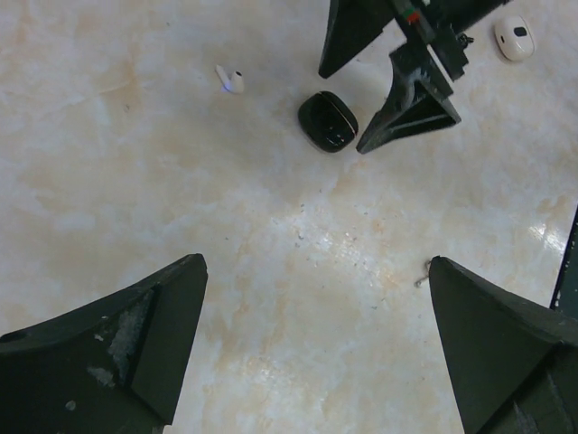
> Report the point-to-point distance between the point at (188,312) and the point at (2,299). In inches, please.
8.1
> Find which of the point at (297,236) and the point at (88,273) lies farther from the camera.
point at (297,236)
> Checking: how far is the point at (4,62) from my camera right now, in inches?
11.8
